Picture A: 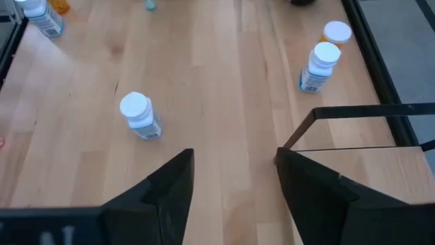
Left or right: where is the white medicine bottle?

Left

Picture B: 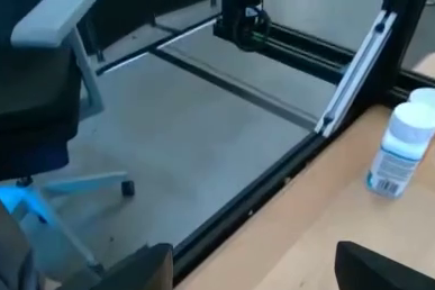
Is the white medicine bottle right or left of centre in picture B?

Right

